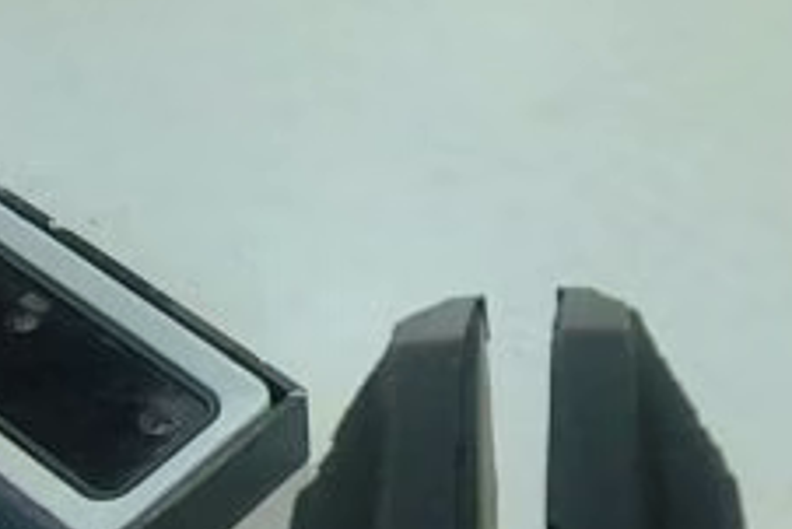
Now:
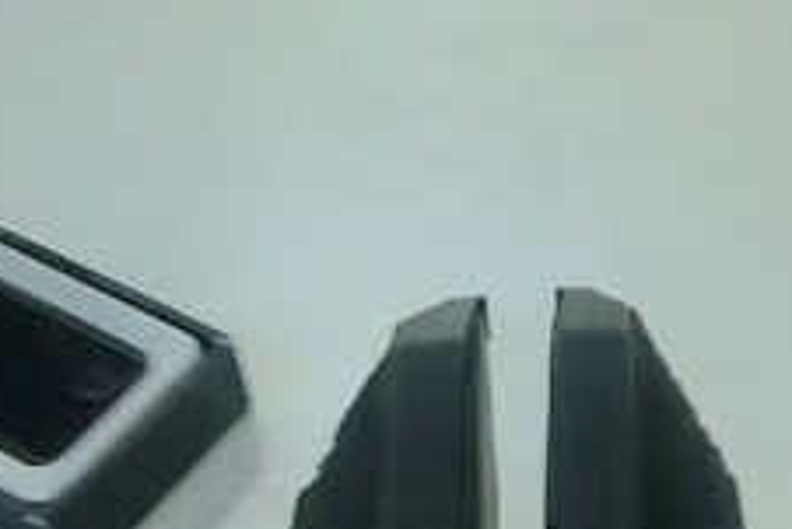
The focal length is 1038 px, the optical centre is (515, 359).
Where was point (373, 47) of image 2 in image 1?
[459, 97]
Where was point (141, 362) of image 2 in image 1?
[211, 402]
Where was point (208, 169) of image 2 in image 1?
[284, 200]
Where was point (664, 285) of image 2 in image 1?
[731, 388]
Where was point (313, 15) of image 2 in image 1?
[402, 55]
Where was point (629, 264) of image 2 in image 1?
[697, 361]
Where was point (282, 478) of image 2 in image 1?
out of view
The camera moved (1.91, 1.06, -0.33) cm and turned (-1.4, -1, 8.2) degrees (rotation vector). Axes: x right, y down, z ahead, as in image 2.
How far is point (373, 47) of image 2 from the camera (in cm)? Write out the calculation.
Match in image 1: (459, 97)
Lens distortion: small
Without the rotation = (459, 97) rotated by (1.4, 1, -8.2) degrees = (438, 80)
Disparity in x = 438 − 373 = 65 px
Pixels from centre = 438 − 515 = -77 px
Depth = (focal length × move right − pixels from centre × move ahead) / disparity = (1038 × 1.91 − (-77) × (-0.33)) / 65 = (1982.58 − 25.41) / 65 = 1957.17 / 65 = 30.1 cm
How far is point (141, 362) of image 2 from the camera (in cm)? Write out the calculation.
Match in image 1: (211, 402)
Lens distortion: small
Without the rotation = (211, 402) rotated by (1.4, 1, -8.2) degrees = (238, 418)
Disparity in x = 238 − 141 = 97 px
Pixels from centre = 238 − 515 = -277 px
Depth = (focal length × move right − pixels from centre × move ahead) / disparity = (1038 × 1.91 − (-277) × (-0.33)) / 97 = (1982.58 − 91.41) / 97 = 1891.17 / 97 = 19.5 cm
